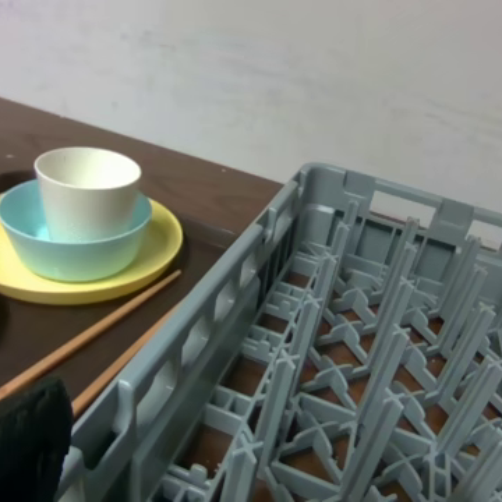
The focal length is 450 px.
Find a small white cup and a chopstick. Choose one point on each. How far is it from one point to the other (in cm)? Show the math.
Small white cup: at (88, 176), depth ≈ 36.9 cm
Chopstick: at (60, 354), depth ≈ 29.8 cm
Difference across the image ≈ 13.0 cm
Depth difference = 36.9 - 29.8 = 7.1 cm
Total distance = sqrt(difference across the image^2 + depth difference^2) = sqrt(13.0^2 + 7.1^2) = 14.8 cm
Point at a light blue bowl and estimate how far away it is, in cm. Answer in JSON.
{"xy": [70, 262], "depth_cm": 34.5}
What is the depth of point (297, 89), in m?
0.574
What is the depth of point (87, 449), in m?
0.165
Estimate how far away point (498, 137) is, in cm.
52.5
